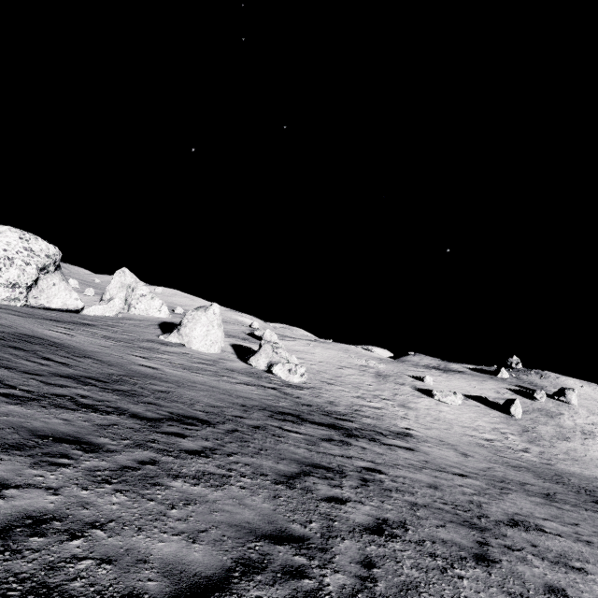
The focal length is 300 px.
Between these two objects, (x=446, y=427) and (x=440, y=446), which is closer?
(x=440, y=446)

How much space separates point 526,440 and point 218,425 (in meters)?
34.1

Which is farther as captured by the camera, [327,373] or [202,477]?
[327,373]

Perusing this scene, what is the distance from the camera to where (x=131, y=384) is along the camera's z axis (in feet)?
37.5

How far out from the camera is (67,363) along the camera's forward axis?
11672 mm

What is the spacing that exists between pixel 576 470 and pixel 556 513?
20035 millimetres

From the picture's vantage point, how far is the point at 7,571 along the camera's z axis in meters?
2.67

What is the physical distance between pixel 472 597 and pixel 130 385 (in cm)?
1127

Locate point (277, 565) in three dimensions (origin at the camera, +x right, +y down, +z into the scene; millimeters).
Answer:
(-283, 3433, 3848)

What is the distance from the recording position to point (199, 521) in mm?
4266

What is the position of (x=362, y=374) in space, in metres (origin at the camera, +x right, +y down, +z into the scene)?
(8.23, 9.81, 39.00)

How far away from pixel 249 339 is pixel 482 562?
126 ft

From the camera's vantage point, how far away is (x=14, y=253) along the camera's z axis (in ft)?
91.5

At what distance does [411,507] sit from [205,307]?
25.3 meters

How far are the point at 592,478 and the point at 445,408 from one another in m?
12.6

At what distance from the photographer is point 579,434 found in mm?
34250

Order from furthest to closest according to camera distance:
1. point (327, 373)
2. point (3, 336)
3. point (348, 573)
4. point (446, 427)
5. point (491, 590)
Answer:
point (327, 373) → point (446, 427) → point (3, 336) → point (491, 590) → point (348, 573)

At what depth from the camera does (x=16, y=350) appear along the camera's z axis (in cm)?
1128

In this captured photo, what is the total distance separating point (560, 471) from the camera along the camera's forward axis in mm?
22844

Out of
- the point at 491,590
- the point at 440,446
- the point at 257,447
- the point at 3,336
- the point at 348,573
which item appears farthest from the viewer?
the point at 440,446

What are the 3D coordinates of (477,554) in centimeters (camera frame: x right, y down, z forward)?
(357, 509, 596)

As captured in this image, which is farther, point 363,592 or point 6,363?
point 6,363

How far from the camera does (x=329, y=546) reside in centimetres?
467
